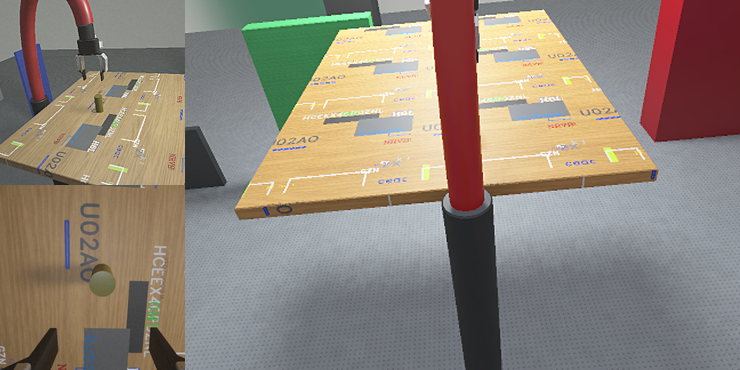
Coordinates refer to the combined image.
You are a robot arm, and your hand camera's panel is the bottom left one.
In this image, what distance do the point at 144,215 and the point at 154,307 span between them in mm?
155

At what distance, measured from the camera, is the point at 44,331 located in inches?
11.21

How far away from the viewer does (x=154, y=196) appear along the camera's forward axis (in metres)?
0.227

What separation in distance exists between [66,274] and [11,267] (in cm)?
8.9

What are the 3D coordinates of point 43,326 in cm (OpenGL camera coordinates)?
(-8.6, -8.7, -28.3)

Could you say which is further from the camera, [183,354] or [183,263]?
[183,354]

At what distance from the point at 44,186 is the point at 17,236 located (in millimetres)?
86

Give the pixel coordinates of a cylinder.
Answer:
[102,280]

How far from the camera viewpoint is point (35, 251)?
255 mm

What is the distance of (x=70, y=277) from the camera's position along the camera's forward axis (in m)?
0.261

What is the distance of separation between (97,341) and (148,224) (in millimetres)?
219

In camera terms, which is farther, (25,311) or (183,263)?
(25,311)

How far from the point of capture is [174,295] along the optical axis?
0.258 metres

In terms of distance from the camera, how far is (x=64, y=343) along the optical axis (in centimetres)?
28.8

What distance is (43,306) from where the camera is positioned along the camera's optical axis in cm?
27.5

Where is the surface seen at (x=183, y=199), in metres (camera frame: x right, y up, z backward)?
(0.141, 0.121, -0.225)

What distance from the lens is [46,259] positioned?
25.7 centimetres
